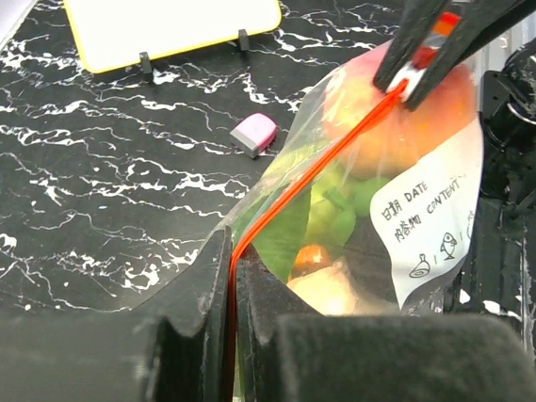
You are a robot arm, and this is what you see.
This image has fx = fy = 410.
Q1. How wide do my fingers need to spread to hold the small pink block (cm)?
A1. Roughly 5.7 centimetres

Q2. Depth reading at the small pink block (cm)?
A2. Roughly 52.5 centimetres

